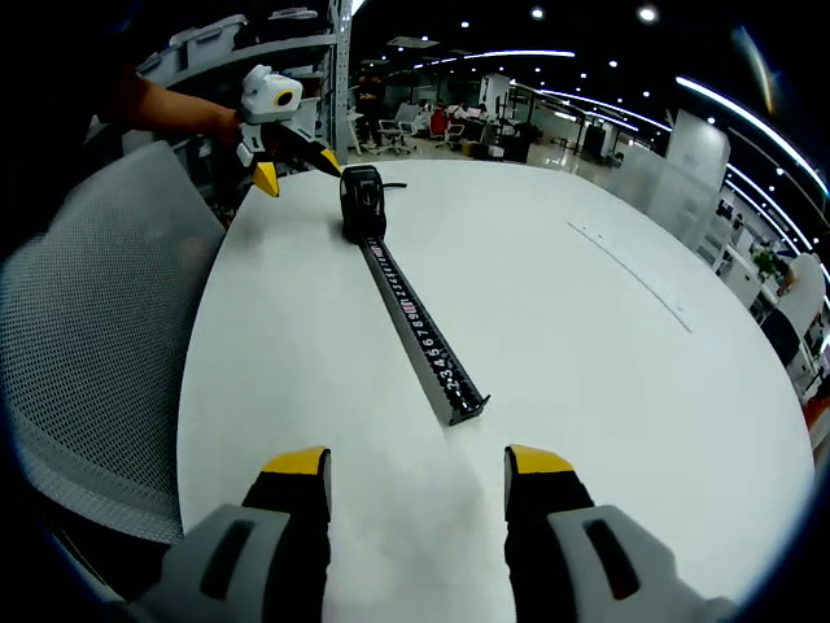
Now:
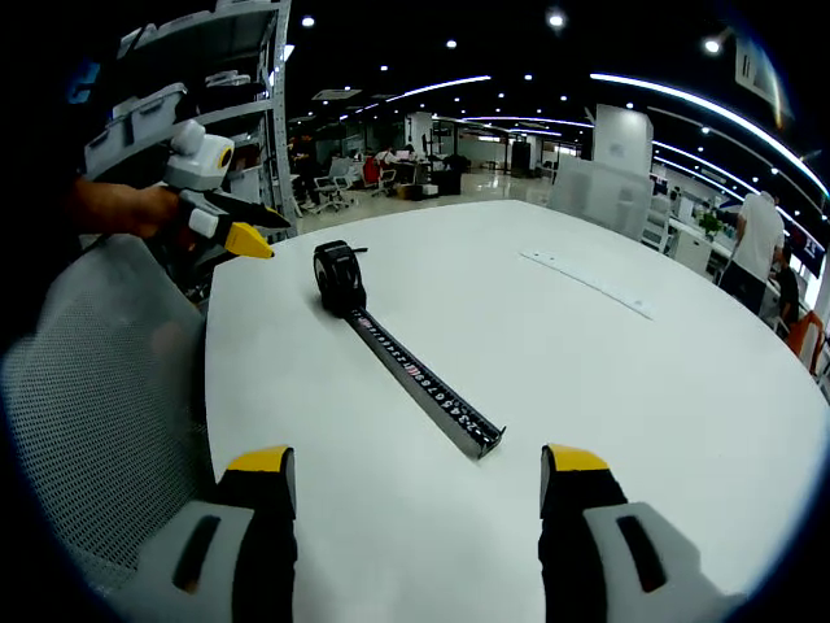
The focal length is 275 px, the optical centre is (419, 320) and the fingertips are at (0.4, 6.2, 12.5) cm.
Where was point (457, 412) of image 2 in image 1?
[441, 364]
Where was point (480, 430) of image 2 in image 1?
[461, 392]
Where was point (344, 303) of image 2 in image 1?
[361, 228]
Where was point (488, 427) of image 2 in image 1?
[470, 391]
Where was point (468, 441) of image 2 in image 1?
[443, 402]
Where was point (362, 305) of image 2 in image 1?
[380, 235]
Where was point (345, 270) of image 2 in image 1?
[366, 194]
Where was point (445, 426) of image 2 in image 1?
[423, 376]
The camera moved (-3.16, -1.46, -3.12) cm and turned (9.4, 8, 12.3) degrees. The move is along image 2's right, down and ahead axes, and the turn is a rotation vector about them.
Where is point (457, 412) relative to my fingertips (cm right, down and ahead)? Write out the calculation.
Same point in image 1: (441, 364)
Lens distortion: small
Corrected for the turn = (441, 364) rotated by (-9.4, -8, -12.3) degrees = (417, 410)
Shift in x = 417 - 457 = -40 px
Pixels from centre = 417 - 419 = -2 px
Depth = (focal length * move right - pixels from centre * move ahead) / shift = (275 * (-3.16) - (-2) * (-3.12)) / (-40) = (-869 - 6.24) / (-40) = -875.24 / (-40) = 21.9 cm
Right of the camera: about 3.1 cm
Down from the camera: about 7.6 cm
Offset = (right, down, depth) - fingertips = (3.1, 7.6, 21.9) - (0.4, 6.2, 12.5) = (2.7, 1.4, 9.4) cm
Between the fingers? no
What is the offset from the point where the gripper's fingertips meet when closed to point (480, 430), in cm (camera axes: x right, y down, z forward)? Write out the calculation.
Same point in image 1: (461, 392)
Lens distortion: too large to triangulate
Depth by eye: about 19.3 cm
Right of the camera: about 4.6 cm
Down from the camera: about 8.3 cm
Offset = (right, down, depth) - fingertips = (4.6, 8.3, 19.3) - (0.4, 6.2, 12.5) = (4.2, 2.1, 6.8) cm
Between the fingers? no
